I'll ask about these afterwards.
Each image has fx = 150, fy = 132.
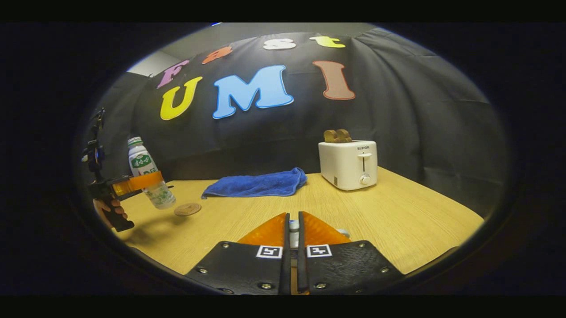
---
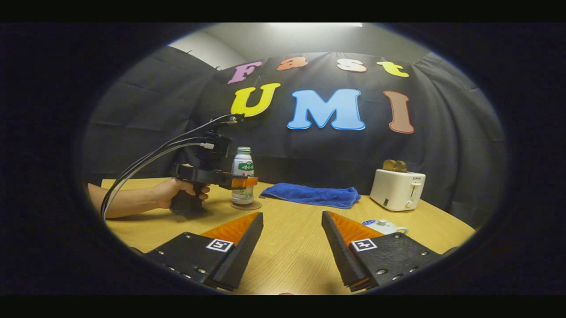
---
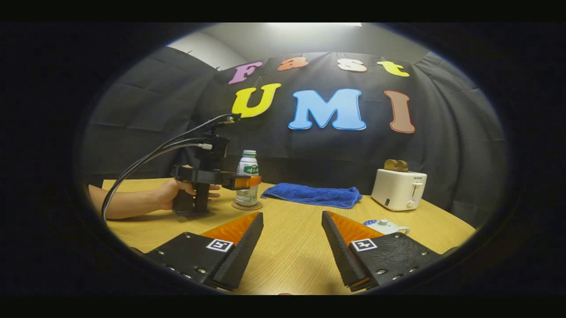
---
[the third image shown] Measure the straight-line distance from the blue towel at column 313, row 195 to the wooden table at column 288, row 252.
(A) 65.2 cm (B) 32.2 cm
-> (B)
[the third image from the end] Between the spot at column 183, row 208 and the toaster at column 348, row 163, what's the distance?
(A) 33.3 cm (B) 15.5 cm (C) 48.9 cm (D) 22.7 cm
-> (C)
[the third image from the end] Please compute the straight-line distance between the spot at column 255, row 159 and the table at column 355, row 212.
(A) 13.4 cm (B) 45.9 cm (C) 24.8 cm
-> (B)
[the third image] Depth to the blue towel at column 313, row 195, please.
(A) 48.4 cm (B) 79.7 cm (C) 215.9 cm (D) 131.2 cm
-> (A)
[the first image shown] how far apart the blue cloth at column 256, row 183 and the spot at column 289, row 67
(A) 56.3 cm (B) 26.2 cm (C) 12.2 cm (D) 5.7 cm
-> (A)
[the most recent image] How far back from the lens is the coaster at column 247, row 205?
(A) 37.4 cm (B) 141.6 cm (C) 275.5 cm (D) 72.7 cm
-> (A)
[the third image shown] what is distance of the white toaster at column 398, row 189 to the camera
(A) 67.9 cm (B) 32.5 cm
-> (B)
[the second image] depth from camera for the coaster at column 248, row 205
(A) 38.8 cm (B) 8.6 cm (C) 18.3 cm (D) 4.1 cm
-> (A)
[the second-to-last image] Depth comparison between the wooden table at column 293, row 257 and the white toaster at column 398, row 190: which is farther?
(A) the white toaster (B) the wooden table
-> (A)
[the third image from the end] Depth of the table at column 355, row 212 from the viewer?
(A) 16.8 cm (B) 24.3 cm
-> (B)
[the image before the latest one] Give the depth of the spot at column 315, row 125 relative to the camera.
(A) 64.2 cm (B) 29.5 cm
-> (A)
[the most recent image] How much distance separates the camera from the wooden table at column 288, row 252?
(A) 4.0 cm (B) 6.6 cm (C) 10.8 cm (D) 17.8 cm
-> (D)
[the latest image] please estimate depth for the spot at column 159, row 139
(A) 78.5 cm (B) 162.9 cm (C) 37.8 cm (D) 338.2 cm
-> (A)
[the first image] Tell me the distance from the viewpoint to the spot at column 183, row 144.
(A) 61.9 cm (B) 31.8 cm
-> (A)
